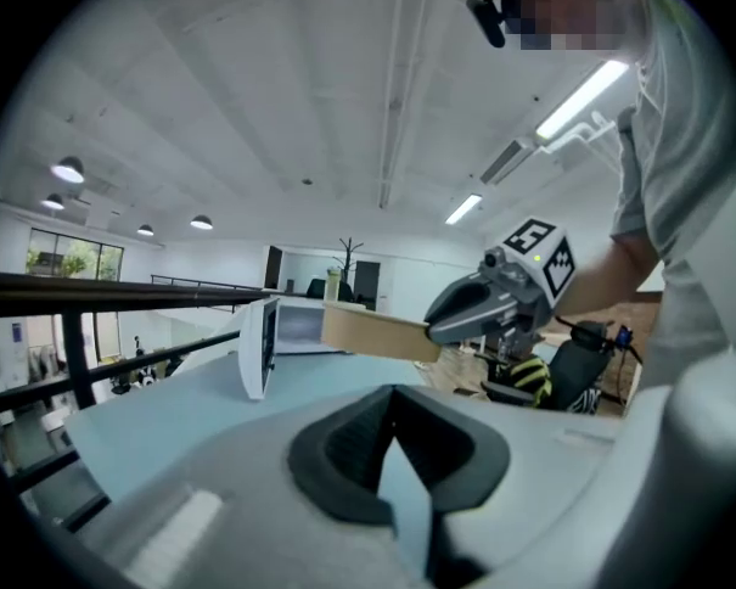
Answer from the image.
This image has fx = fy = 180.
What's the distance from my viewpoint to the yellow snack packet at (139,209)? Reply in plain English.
I don't see any yellow snack packet in this image.

